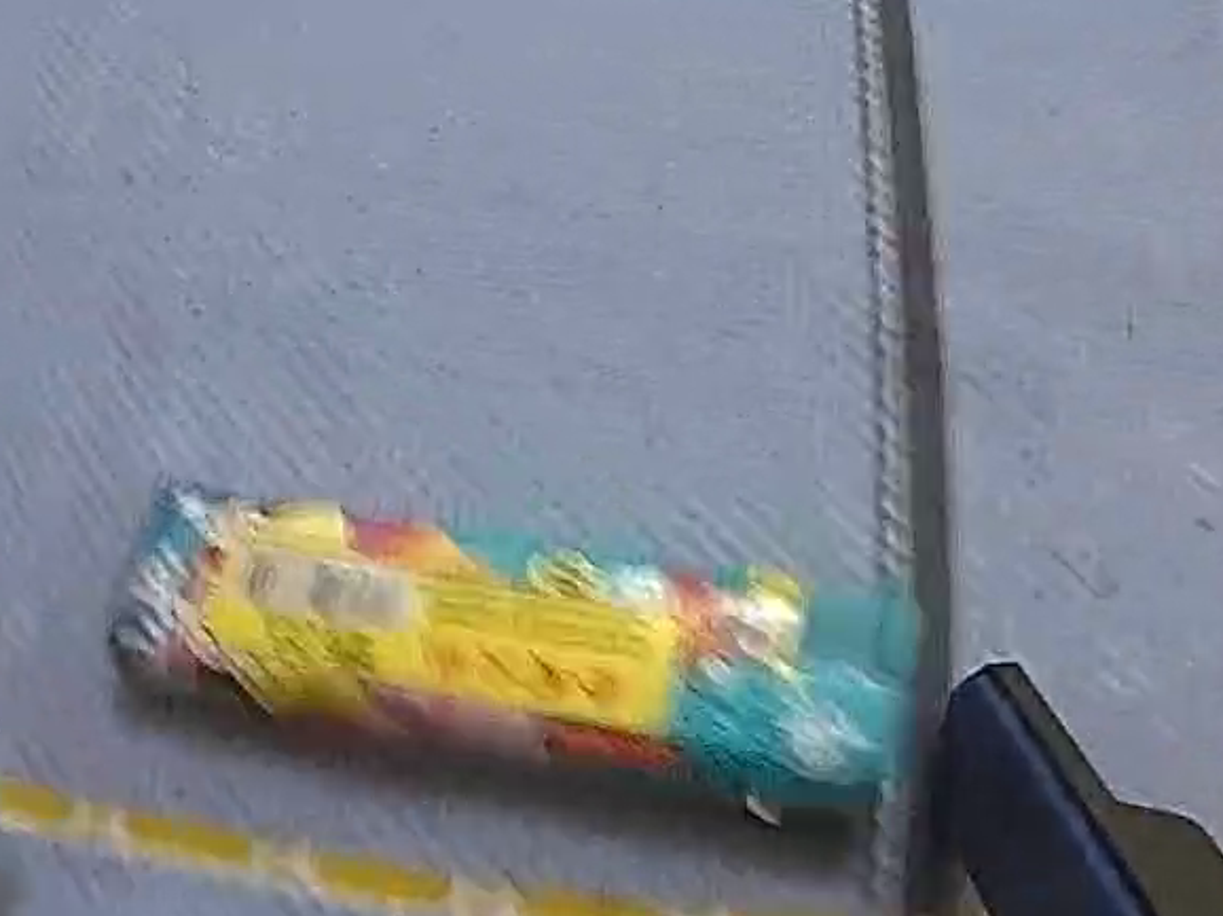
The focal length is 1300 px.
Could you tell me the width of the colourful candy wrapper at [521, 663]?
around 2 centimetres
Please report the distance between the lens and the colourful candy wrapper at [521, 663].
around 12 centimetres
